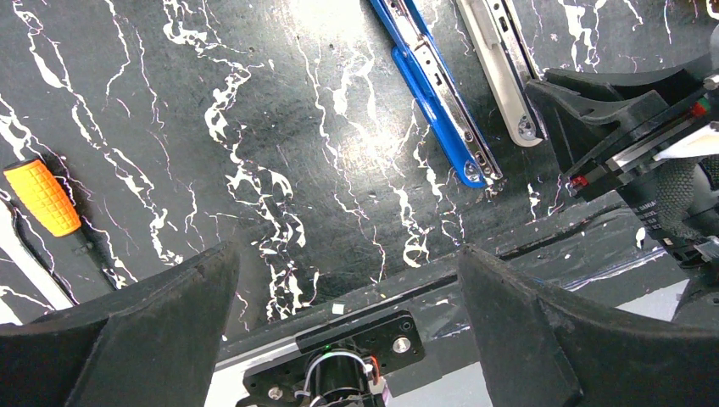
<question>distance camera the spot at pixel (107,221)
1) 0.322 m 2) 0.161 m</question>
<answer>1)</answer>
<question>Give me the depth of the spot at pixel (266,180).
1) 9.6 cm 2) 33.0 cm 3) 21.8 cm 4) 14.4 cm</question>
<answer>2)</answer>
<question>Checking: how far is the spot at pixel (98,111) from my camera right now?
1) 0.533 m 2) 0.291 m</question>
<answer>2)</answer>
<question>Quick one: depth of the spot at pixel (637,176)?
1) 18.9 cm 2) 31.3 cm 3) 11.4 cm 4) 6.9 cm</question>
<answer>1)</answer>
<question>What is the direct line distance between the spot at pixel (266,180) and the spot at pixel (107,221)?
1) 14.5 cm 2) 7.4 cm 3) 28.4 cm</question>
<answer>1)</answer>
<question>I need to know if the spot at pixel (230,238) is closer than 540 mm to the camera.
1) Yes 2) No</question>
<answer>1)</answer>
